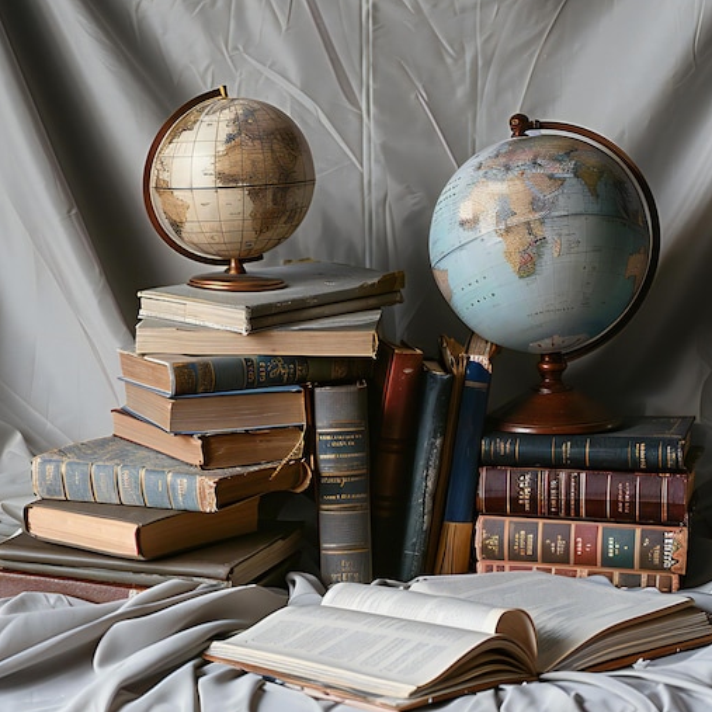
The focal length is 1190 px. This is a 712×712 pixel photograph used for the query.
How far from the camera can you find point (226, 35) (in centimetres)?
222

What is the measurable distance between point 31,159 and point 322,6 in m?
0.61

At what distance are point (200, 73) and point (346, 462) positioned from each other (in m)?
0.90

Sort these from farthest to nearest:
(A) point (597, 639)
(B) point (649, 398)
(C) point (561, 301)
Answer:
(B) point (649, 398)
(C) point (561, 301)
(A) point (597, 639)

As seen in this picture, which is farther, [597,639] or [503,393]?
[503,393]

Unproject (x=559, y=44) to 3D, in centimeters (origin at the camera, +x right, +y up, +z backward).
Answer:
(36, 56, -212)

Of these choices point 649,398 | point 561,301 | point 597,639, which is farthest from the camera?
point 649,398

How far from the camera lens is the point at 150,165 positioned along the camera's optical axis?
74.3 inches

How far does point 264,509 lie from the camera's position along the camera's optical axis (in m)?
1.98

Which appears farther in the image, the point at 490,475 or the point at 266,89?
the point at 266,89

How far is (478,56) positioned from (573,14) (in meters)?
0.18

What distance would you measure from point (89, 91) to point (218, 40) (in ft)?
0.87

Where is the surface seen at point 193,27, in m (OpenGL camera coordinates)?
(-0.30, 0.61, -2.22)

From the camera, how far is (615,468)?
1752 mm

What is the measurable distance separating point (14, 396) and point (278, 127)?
858 mm

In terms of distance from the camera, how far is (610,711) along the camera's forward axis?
1.30 m

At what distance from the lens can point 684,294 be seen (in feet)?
6.95

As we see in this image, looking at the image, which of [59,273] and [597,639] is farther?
[59,273]

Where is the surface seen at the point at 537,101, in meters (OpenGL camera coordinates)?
(0.33, 0.46, -2.15)

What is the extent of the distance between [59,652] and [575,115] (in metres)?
1.28

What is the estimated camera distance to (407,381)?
178cm

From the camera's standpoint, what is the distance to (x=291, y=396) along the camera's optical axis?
1.74 meters

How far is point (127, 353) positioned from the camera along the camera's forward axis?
1833 mm
